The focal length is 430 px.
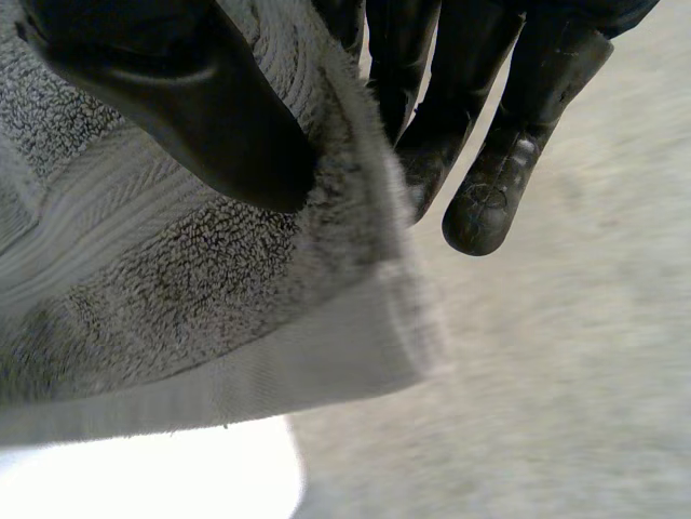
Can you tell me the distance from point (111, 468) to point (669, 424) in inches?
28.98

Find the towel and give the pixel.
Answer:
(195, 293)

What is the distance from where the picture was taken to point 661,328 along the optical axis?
2.018 feet

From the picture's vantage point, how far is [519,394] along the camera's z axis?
664 millimetres

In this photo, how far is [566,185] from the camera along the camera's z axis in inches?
25.16

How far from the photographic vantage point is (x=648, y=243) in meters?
0.616

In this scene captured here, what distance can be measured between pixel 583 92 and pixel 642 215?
0.202 meters

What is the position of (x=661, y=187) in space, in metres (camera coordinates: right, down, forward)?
(0.463, -0.099, 0.611)

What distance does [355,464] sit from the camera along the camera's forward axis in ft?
2.399

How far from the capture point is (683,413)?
0.611 m

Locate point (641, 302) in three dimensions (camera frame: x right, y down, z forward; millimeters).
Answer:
(442, 68, 620)

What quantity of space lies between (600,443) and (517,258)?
305 mm

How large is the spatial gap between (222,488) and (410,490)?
323 millimetres

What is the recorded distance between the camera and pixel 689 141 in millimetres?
602

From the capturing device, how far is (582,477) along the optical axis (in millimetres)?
646
